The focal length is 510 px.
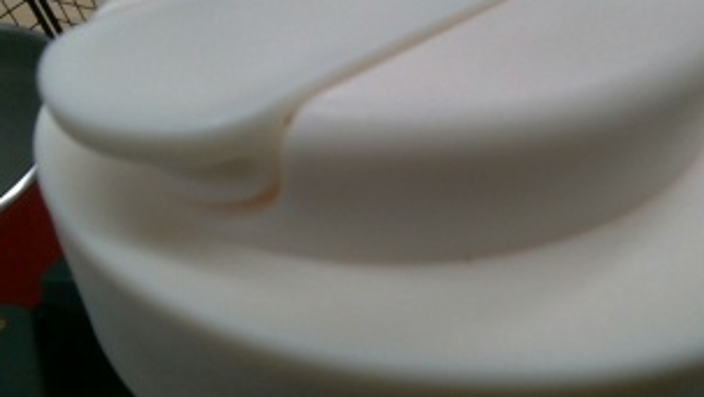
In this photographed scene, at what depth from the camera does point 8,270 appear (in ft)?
0.332

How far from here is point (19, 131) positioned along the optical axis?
15.3 centimetres

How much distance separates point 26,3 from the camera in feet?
1.405

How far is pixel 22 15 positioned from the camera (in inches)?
16.50

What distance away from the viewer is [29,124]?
0.153 metres

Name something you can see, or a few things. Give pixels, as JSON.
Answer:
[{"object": "white-lidded cup", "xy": [421, 196]}]

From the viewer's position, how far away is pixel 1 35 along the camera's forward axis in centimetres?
13.6

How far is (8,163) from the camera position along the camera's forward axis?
6.10 inches

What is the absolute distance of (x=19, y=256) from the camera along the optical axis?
0.102 m
